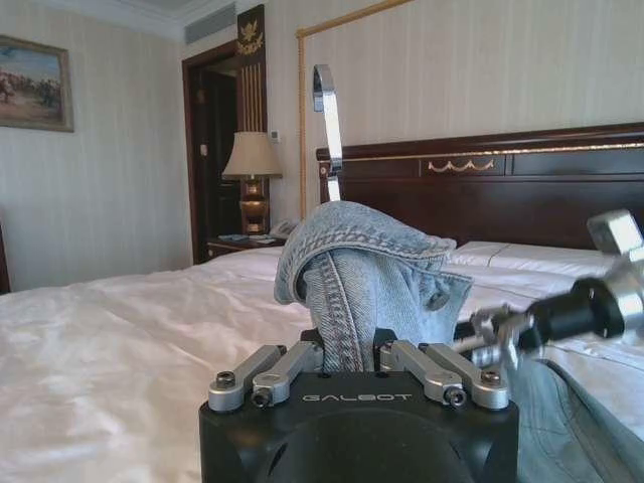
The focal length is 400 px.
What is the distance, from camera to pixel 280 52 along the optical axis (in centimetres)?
282.2

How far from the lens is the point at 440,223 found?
218.1 centimetres

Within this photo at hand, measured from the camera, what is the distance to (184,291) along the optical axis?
1377mm

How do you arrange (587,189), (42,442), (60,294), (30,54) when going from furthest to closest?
(30,54) > (587,189) > (60,294) > (42,442)

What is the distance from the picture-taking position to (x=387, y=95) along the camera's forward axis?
7.611 ft

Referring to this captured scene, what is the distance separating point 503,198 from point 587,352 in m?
1.24

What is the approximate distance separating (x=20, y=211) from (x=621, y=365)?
353.0 centimetres

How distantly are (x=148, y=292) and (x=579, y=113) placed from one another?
1907 mm

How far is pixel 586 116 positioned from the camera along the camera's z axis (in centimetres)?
171.0

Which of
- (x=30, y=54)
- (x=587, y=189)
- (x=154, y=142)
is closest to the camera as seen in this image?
(x=587, y=189)

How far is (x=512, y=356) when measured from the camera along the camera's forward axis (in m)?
0.37

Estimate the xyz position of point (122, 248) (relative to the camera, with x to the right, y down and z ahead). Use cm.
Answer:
(-174.9, 0.7, 344.3)

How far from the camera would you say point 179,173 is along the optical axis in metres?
3.77

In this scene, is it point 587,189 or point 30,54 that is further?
point 30,54

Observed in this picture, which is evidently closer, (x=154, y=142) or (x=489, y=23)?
(x=489, y=23)

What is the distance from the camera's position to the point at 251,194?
9.299 ft

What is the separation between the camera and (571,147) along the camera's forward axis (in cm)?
171.8

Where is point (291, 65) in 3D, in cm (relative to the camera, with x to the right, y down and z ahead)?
(-22.3, -127.3, 277.4)

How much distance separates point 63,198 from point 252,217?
1535mm

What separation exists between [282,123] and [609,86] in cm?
197.5

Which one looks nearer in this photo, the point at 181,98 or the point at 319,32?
the point at 319,32

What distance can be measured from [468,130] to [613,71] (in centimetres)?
62.5

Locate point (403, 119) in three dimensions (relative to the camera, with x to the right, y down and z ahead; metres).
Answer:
(0.459, -0.736, 2.278)
